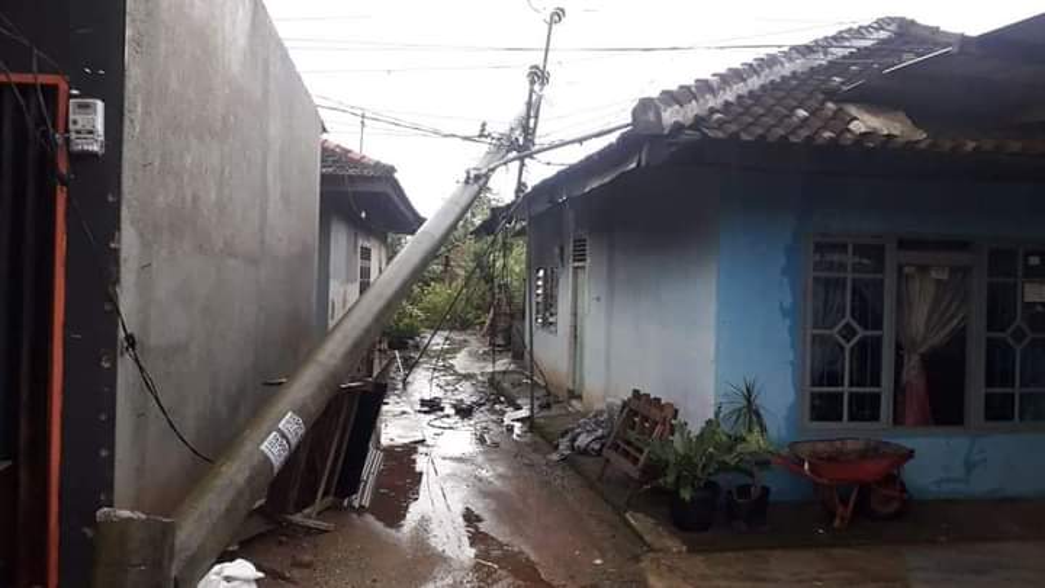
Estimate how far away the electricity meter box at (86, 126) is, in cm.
321.1
